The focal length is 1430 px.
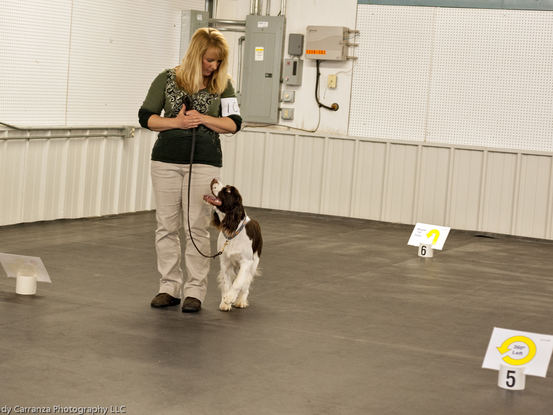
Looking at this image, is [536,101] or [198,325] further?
[536,101]

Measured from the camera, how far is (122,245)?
46.1 feet

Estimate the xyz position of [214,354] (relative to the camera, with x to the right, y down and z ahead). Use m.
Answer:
(-0.34, 0.80, 7.73)

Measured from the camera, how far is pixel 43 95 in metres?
15.8

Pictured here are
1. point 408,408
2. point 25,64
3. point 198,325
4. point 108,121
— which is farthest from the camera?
point 108,121

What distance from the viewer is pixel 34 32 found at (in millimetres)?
15225

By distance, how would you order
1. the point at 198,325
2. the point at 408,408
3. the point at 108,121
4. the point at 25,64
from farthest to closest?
the point at 108,121 → the point at 25,64 → the point at 198,325 → the point at 408,408

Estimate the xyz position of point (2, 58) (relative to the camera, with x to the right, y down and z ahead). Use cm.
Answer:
(-280, -152, 1456)

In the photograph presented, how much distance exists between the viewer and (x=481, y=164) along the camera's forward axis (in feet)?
61.0

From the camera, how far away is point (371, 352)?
8.21 meters

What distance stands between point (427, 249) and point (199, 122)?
20.6 feet

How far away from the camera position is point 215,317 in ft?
30.6

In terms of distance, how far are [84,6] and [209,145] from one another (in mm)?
7882

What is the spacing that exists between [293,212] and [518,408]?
45.4 feet

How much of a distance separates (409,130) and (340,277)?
7.27 meters

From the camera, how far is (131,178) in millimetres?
18910

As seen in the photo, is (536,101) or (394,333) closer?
(394,333)

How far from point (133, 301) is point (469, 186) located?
957 cm

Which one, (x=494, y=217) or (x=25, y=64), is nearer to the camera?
(x=25, y=64)

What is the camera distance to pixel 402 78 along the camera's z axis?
19327mm

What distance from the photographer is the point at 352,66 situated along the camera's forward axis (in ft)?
64.9

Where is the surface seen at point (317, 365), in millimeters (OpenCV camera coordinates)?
(216, 842, 7618)

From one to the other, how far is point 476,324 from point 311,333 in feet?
4.91
